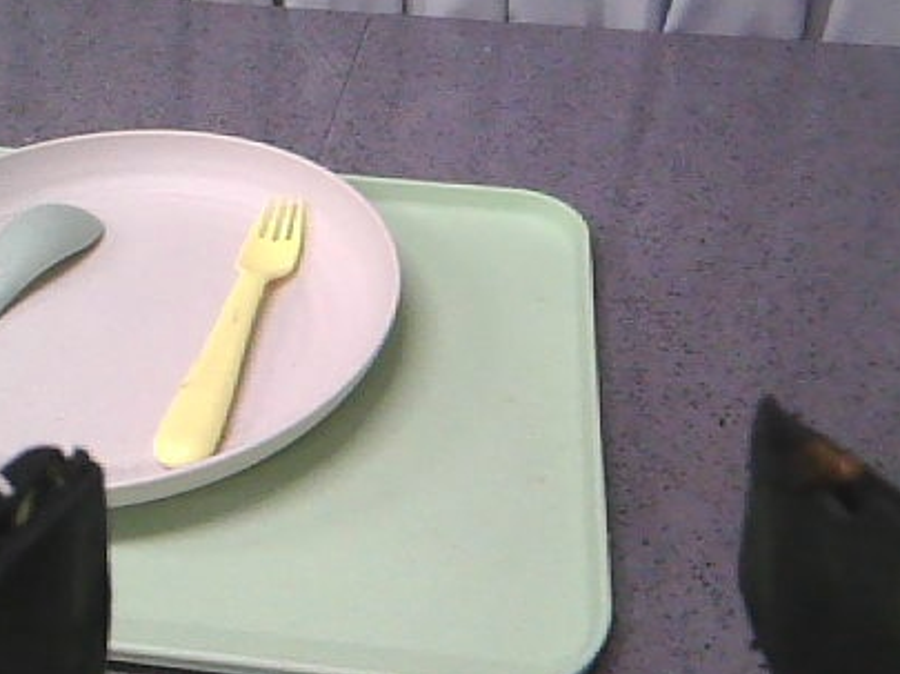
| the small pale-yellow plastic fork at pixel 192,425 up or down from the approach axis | down |
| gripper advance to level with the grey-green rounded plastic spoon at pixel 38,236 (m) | 0.341 |
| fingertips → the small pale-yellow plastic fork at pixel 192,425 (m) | 0.286 |
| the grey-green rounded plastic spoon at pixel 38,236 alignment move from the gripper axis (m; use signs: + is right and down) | -0.159, 0.103 |
